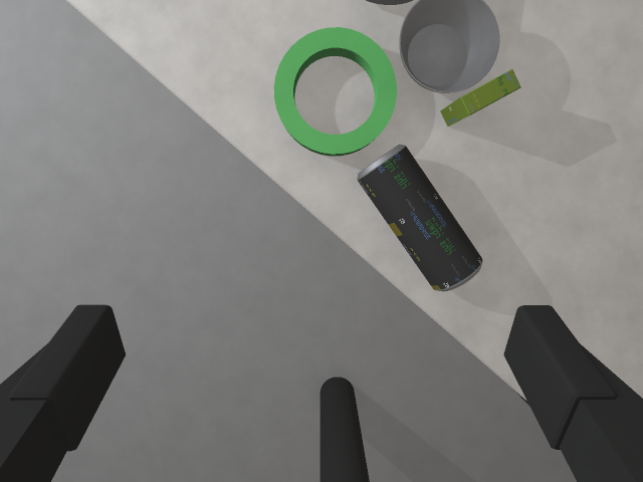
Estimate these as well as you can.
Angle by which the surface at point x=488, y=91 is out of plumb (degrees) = 90
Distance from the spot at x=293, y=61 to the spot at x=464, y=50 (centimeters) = 15.9
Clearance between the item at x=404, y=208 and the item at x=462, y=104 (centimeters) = 4.9
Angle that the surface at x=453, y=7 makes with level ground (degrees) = 69
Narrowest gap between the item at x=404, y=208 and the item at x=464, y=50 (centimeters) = 5.0
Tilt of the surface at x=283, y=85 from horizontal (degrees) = 0
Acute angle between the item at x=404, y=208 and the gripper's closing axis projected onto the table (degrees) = 54
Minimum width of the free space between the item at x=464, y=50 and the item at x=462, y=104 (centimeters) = 0.4
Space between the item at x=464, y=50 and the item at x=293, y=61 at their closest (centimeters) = 1.0
